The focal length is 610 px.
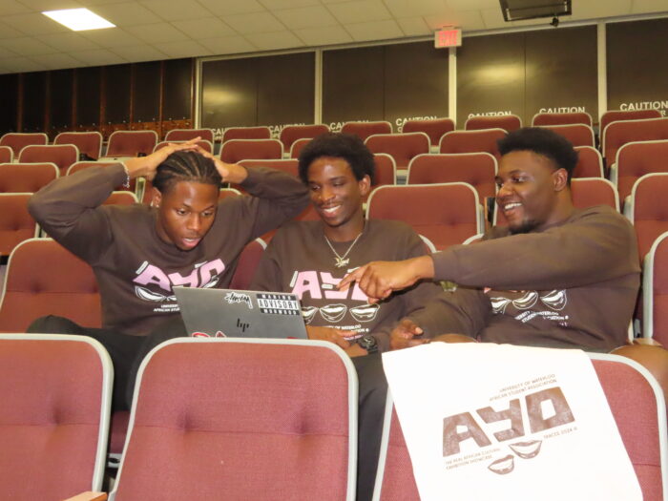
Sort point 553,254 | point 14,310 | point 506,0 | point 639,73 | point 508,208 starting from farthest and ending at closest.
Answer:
point 639,73 > point 506,0 > point 14,310 > point 508,208 > point 553,254

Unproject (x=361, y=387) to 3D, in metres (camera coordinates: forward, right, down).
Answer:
(1.36, 0.06, 0.31)

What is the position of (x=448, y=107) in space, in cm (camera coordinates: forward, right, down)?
(759, 143, -178)

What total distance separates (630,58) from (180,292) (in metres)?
7.12

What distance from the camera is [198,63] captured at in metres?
8.50

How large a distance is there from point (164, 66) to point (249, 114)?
1.43m

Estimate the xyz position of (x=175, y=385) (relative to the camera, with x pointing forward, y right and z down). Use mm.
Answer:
(1192, -311, 263)

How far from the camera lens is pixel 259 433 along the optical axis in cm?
113

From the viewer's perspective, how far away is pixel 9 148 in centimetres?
502

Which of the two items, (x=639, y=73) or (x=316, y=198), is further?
(x=639, y=73)

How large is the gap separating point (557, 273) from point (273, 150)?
3490 mm

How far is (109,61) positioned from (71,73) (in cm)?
81

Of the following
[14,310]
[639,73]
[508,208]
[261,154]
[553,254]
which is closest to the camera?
[553,254]

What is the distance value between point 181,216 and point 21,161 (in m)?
3.40

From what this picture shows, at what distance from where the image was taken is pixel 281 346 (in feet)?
3.93

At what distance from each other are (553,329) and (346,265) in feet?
2.04

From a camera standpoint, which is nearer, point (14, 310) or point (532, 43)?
point (14, 310)

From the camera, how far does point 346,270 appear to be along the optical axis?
1845mm

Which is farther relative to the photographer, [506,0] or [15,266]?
[506,0]

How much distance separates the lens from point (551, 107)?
720 centimetres

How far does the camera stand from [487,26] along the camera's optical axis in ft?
23.6

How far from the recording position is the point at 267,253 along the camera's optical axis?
6.51ft

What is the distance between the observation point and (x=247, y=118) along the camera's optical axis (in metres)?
8.38
